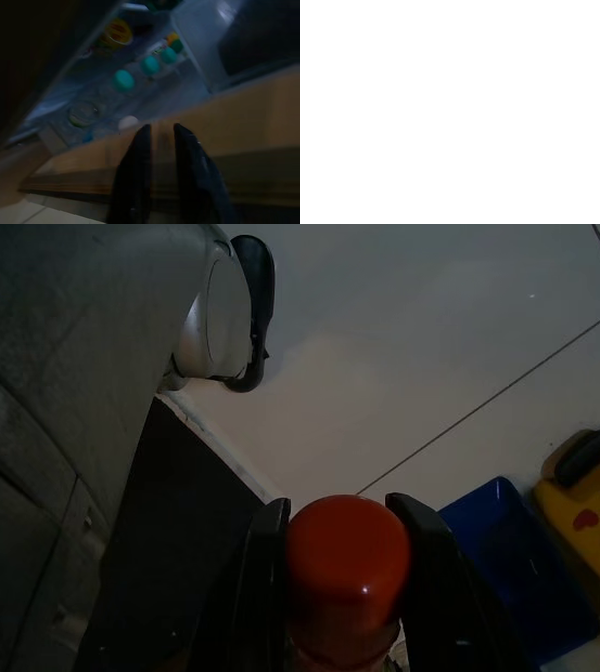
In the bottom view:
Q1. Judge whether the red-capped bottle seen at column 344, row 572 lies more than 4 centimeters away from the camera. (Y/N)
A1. Y

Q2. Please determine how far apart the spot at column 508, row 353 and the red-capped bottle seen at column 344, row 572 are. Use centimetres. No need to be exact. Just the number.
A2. 62

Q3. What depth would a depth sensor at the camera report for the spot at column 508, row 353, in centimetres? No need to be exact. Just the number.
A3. 61

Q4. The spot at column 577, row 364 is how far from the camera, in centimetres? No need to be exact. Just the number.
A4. 62

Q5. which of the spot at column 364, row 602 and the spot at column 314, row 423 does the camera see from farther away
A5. spot at column 314, row 423

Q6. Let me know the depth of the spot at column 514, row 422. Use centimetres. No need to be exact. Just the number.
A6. 66

